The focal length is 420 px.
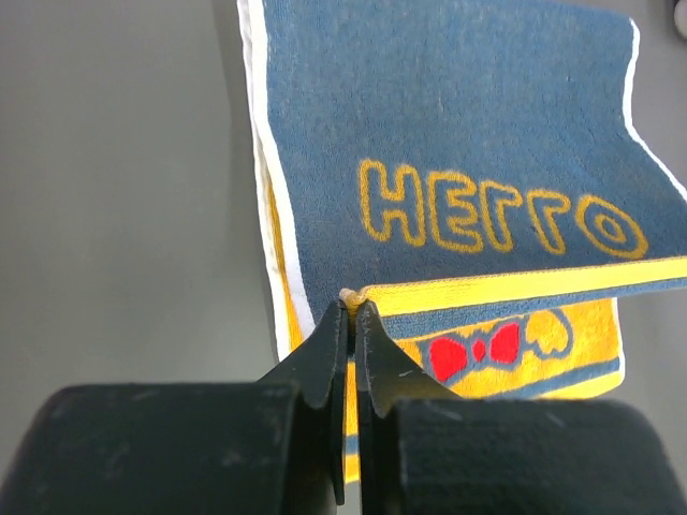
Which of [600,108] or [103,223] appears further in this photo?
[600,108]

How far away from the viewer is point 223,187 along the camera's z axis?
0.676 ft

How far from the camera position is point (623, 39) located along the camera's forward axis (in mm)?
280

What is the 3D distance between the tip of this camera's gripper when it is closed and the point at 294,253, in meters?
0.053

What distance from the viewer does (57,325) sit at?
0.605ft

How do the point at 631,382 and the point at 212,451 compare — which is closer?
the point at 212,451

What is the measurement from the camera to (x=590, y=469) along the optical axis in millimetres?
30

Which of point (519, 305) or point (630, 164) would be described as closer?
point (519, 305)

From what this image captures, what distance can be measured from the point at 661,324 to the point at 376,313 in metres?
0.314

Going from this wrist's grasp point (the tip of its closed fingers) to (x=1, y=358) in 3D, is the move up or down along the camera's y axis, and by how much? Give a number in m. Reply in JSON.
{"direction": "down", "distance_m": 0.024}

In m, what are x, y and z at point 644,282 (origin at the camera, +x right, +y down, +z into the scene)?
(0.139, 0.011, 0.195)

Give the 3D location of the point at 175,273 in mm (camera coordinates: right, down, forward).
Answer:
(-83, 7, 200)

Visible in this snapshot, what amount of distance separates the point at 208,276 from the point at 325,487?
15.7 centimetres

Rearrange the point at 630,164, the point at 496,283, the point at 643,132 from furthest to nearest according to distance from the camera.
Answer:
1. the point at 643,132
2. the point at 630,164
3. the point at 496,283

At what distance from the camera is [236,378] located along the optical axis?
21.4 cm

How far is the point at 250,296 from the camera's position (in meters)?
0.214

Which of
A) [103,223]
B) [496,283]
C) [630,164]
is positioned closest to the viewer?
[496,283]

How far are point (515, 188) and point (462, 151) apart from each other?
39mm

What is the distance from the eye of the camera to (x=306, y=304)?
0.607ft

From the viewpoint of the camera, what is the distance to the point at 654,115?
1.019ft

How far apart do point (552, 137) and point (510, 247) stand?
0.287 ft

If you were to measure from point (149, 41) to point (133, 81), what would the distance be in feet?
0.066

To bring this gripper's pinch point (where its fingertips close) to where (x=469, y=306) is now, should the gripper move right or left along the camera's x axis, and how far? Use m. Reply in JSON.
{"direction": "right", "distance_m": 0.046}

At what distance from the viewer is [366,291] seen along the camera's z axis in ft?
0.471

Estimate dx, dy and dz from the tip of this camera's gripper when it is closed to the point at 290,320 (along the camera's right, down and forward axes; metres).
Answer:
(-0.030, 0.011, 0.056)

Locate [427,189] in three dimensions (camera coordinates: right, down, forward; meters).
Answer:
(0.042, -0.037, 0.225)

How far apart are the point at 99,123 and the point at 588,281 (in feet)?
0.746
